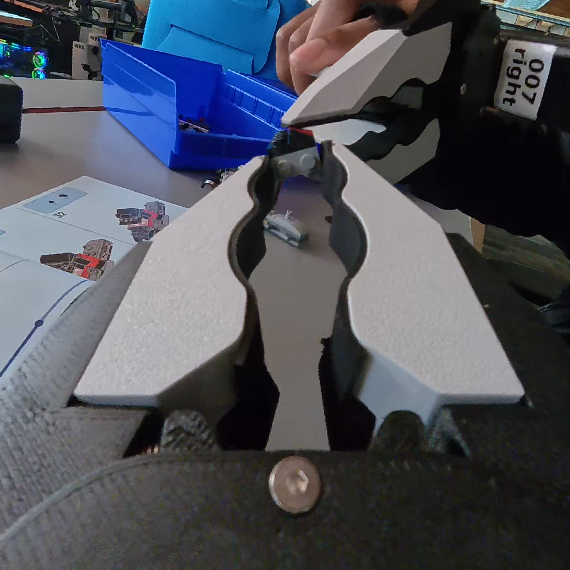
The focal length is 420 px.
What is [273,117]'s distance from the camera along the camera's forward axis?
614 mm

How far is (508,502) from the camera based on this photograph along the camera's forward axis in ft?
0.177

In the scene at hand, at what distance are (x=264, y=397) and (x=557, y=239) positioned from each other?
329 mm

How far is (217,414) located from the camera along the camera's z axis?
8.2 cm

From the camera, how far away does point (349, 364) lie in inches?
2.99

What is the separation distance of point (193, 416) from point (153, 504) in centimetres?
1.3

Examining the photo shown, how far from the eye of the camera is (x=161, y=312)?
0.263ft

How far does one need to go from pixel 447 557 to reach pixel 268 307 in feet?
0.843

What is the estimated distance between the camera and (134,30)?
3.624m

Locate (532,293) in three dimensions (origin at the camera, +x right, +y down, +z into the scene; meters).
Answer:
(0.338, 0.006, 0.582)

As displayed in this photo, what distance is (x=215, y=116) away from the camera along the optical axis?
731mm

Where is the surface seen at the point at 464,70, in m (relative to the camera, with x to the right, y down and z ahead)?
(0.090, -0.107, 0.191)

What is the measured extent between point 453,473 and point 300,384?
20.0cm

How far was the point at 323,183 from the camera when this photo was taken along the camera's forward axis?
12.9 centimetres

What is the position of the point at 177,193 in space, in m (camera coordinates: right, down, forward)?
(-0.111, -0.098, 0.430)

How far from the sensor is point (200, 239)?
0.309 feet
